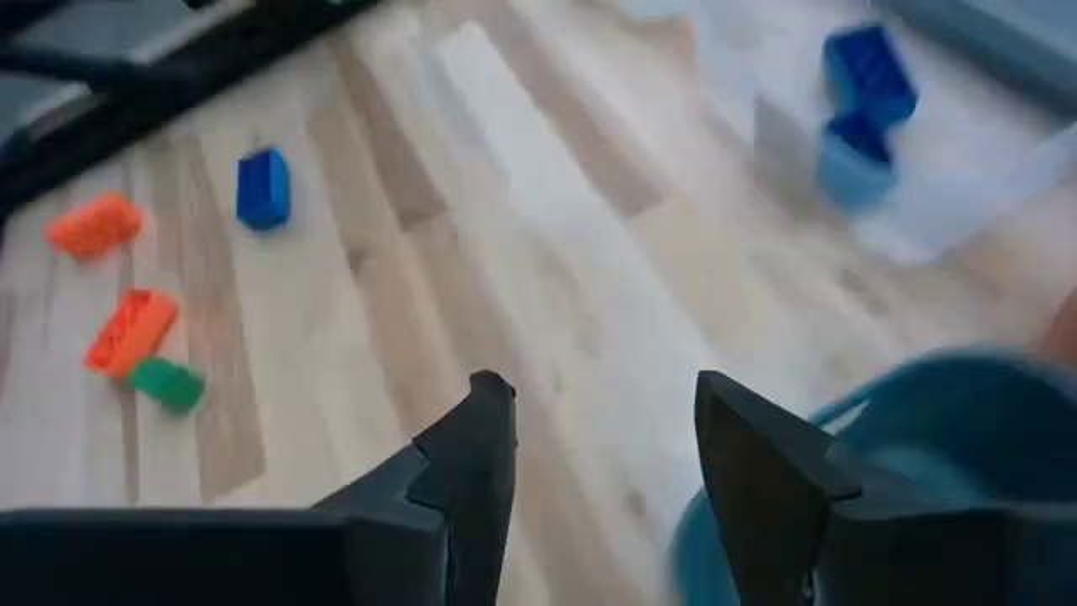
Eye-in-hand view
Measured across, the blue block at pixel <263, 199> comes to 38mm.
